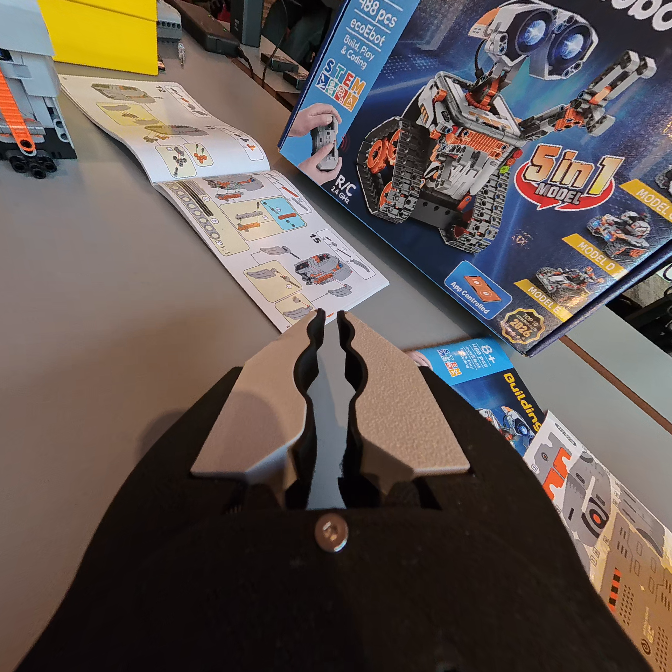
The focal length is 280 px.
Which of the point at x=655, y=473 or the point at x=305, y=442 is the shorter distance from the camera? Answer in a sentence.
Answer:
I'd say the point at x=305, y=442.
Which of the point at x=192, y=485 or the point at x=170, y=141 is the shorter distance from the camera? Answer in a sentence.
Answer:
I'd say the point at x=192, y=485.
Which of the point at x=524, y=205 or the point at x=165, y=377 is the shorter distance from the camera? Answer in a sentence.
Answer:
I'd say the point at x=165, y=377.
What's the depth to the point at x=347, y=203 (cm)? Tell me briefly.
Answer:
Maybe 27.9 cm.
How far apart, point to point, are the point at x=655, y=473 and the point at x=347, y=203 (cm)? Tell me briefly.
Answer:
roughly 37.4 cm
